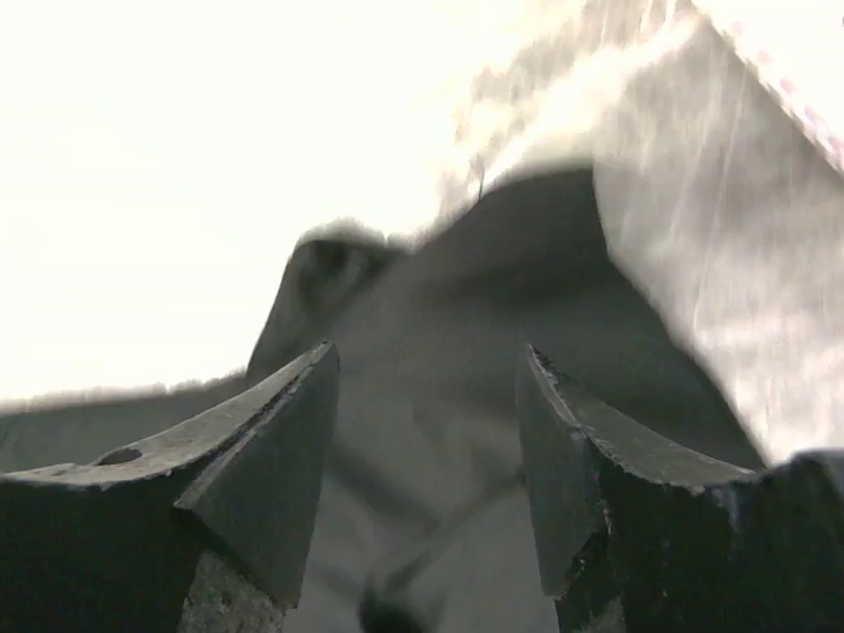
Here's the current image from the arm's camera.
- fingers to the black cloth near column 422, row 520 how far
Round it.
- approximately 13 centimeters
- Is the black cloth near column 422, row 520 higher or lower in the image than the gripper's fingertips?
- lower
